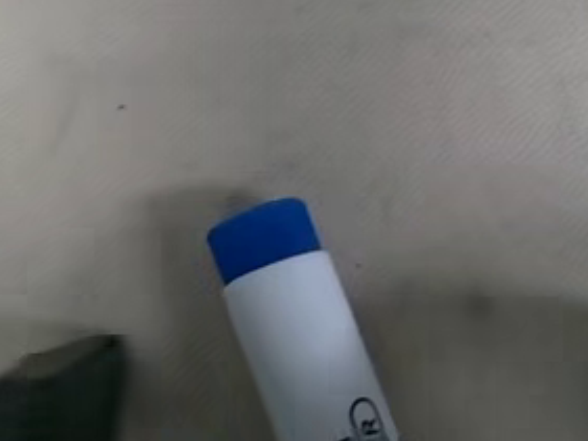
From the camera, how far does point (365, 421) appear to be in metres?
0.097

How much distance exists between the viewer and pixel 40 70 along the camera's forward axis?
0.379ft

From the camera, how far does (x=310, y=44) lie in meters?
0.116

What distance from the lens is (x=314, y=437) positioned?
0.096 meters

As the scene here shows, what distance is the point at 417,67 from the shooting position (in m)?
0.115

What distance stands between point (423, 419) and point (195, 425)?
0.097ft

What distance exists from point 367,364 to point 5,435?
4.5cm

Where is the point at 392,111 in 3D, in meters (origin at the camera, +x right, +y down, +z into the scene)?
(0.013, -0.015, 0.113)

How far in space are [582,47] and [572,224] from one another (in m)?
0.025

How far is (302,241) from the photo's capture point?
0.100 m

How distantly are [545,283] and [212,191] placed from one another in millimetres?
46

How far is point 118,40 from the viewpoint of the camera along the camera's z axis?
11.6 cm

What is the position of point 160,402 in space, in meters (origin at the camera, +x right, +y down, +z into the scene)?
(-0.017, 0.024, 0.107)

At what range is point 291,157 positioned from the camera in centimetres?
11.3

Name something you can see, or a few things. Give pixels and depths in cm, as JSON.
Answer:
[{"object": "white marker", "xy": [306, 366], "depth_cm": 9.7}]
